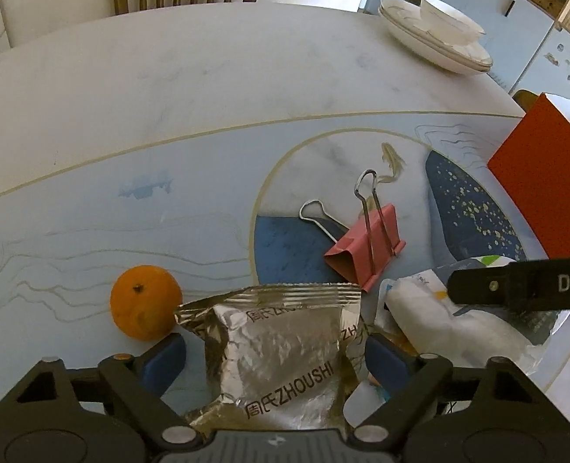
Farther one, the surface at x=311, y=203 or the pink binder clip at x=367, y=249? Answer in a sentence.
As for the surface at x=311, y=203 and the pink binder clip at x=367, y=249, the farther away is the surface at x=311, y=203.
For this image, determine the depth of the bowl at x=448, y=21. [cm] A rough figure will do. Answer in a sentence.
The z-distance from the camera to the bowl at x=448, y=21 is 35 cm.
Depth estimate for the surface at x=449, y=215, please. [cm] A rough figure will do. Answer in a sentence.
The surface at x=449, y=215 is at a depth of 25 cm.
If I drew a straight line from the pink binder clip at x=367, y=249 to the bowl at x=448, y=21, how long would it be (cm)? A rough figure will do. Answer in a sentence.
The 3D distance between the pink binder clip at x=367, y=249 and the bowl at x=448, y=21 comes to 40 cm.
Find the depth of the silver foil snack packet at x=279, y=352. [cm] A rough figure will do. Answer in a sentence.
The z-distance from the camera to the silver foil snack packet at x=279, y=352 is 12 cm.
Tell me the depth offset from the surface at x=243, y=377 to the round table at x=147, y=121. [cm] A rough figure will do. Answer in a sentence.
Subtracting the depth of the surface at x=243, y=377 from that of the round table at x=147, y=121 gives 13 cm.
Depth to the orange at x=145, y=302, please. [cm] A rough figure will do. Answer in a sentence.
The camera sees the orange at x=145, y=302 at a depth of 14 cm.
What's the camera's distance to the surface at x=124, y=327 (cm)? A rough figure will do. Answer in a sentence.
Looking through the camera, the surface at x=124, y=327 is about 14 cm away.
